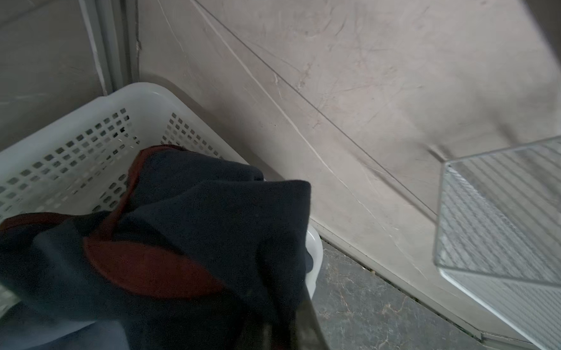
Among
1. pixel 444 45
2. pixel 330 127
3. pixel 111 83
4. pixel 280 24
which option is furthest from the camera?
pixel 111 83

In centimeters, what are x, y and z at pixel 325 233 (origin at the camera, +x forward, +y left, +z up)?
(49.2, -10.3, -12.3)

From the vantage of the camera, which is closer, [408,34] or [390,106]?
[408,34]

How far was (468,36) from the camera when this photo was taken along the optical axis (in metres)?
0.147

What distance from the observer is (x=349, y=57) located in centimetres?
18.7

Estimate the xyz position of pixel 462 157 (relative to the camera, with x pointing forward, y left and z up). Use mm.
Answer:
(205, -177, 16)

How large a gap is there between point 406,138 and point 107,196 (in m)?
0.395

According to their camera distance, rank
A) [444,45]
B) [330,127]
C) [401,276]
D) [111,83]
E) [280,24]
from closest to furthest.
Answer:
1. [444,45]
2. [280,24]
3. [330,127]
4. [111,83]
5. [401,276]

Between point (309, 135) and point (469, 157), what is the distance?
169 mm

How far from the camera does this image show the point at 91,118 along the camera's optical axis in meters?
0.248

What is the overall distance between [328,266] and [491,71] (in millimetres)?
411

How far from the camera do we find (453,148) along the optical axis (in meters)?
0.222

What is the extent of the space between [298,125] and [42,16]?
0.261 meters

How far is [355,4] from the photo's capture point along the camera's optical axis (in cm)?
15.5

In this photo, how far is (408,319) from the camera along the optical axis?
0.553 m

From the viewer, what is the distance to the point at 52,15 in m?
0.190

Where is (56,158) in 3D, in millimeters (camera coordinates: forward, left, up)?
(240, 250, 18)

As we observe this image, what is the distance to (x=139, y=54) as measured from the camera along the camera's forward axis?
27.1 cm

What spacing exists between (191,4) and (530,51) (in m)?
0.275

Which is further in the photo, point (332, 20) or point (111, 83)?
point (111, 83)

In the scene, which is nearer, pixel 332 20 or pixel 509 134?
pixel 332 20

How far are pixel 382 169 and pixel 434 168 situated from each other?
0.058 metres

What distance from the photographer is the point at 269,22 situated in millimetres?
186
